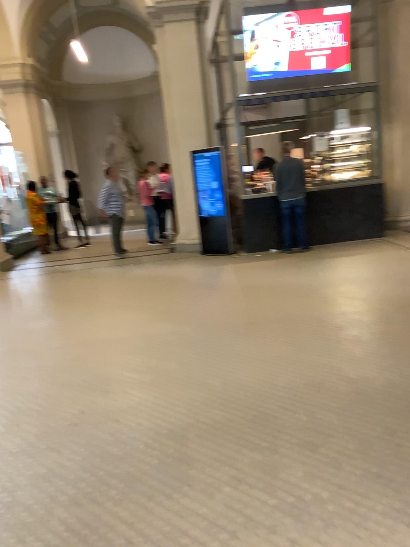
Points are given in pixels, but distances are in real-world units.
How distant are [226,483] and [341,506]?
53 centimetres

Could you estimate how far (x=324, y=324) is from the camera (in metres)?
4.06

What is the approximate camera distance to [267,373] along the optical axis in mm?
3234

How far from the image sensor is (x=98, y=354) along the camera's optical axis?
392 centimetres

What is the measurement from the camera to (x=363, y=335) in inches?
147

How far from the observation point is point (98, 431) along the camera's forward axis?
272cm

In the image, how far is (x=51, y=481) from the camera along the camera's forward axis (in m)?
2.31

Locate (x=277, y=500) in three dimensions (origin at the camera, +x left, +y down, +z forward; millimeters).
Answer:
(-320, 1016, 2025)

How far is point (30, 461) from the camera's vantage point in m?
2.50

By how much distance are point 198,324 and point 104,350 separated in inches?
36.4

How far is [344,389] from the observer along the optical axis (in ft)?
9.57

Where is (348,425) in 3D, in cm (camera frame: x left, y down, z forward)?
(-79, 85, 252)

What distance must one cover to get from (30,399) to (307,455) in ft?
6.58

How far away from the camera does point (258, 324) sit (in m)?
4.23

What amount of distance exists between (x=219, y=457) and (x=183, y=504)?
357mm

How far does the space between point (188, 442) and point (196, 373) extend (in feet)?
2.79

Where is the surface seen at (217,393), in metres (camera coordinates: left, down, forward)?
(-0.08, 0.81, 3.03)
